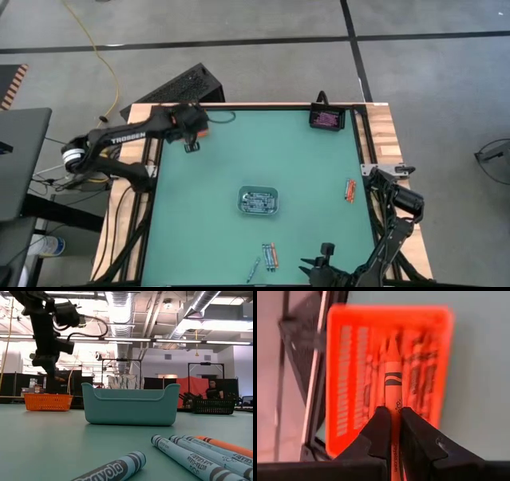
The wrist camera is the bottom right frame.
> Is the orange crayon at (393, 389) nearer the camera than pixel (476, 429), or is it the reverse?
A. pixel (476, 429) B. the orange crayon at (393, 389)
B
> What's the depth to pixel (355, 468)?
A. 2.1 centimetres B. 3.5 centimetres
B
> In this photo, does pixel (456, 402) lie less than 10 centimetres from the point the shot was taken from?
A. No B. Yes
A
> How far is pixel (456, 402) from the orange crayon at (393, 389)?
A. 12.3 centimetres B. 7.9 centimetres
A
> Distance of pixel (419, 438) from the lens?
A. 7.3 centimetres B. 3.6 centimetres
A
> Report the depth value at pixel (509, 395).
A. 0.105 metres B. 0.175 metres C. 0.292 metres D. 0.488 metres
B
